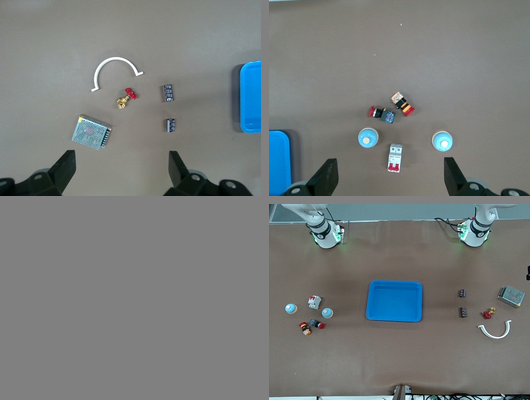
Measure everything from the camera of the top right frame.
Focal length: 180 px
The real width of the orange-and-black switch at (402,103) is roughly 0.036 metres.
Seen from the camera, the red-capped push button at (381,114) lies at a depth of 0.560 metres.
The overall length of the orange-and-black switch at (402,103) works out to 0.074 metres.
